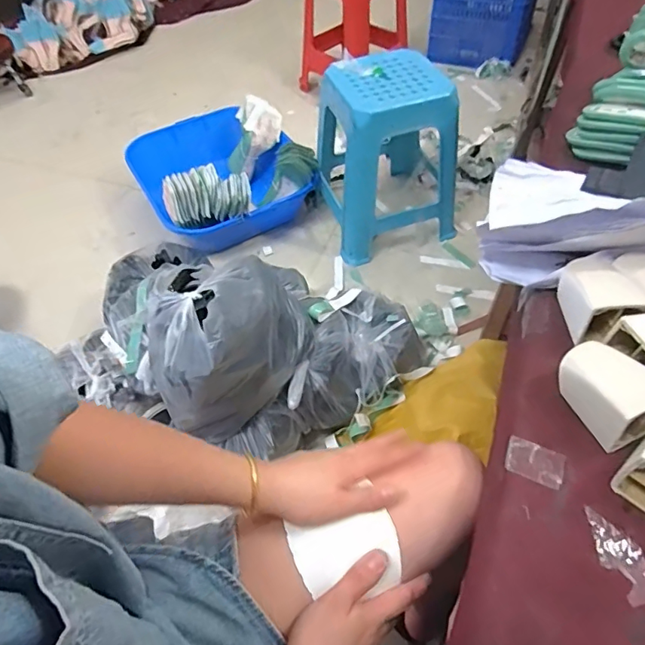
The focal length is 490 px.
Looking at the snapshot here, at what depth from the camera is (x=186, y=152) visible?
1737mm

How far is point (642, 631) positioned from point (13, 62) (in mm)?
2933

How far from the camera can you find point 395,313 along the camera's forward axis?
3.859 ft

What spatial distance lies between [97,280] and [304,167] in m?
0.741

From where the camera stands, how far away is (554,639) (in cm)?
34.4

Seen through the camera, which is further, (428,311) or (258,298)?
(428,311)

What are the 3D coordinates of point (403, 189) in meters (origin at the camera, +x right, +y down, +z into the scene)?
(0.275, -0.452, 1.665)

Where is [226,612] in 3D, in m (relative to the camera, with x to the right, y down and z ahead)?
(-0.076, 0.230, 0.394)

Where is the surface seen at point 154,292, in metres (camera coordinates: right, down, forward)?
(-0.374, -0.067, 1.095)

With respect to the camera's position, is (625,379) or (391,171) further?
(391,171)

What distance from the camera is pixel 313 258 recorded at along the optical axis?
1.569m

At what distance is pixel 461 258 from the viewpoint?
1.536 metres

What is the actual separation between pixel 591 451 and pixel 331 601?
0.828ft

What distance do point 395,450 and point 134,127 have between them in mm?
2093

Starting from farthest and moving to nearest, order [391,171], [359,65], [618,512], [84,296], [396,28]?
1. [396,28]
2. [391,171]
3. [84,296]
4. [359,65]
5. [618,512]

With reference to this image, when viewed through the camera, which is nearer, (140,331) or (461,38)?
(140,331)

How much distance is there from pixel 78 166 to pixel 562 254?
2091mm

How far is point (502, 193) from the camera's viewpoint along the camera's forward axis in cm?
61.0

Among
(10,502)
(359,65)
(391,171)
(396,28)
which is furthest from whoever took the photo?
(396,28)

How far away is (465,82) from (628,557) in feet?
7.227

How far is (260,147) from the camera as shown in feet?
5.523

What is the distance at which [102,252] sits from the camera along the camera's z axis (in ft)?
5.102

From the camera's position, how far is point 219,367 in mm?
828
